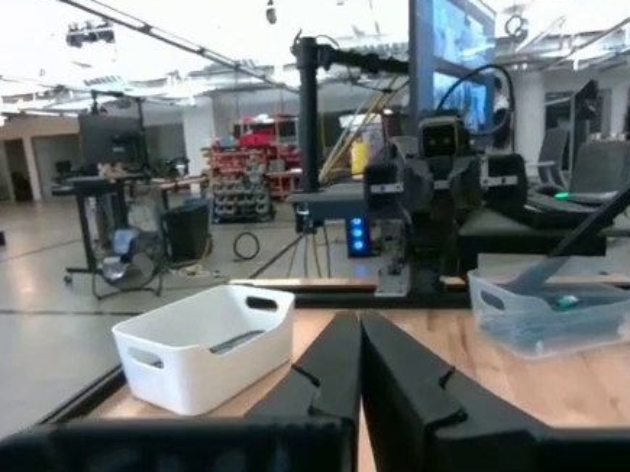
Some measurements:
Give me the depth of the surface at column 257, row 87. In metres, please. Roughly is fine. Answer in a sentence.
The z-distance from the camera to the surface at column 257, row 87 is 4.3 m.
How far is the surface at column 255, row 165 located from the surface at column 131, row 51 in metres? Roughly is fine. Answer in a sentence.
A straight line from the surface at column 255, row 165 to the surface at column 131, row 51 would be 1.5 m long.
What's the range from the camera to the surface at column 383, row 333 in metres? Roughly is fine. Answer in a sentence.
From the lens, the surface at column 383, row 333 is about 0.1 m away.
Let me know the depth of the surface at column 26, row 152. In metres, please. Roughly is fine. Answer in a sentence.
Measured from the camera, the surface at column 26, row 152 is 4.5 m away.
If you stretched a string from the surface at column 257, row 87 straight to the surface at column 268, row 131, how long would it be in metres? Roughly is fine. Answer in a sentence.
The actual distance between the surface at column 257, row 87 and the surface at column 268, row 131 is close to 0.4 m.
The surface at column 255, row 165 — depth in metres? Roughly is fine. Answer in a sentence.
In this image, the depth of the surface at column 255, row 165 is roughly 4.1 m.
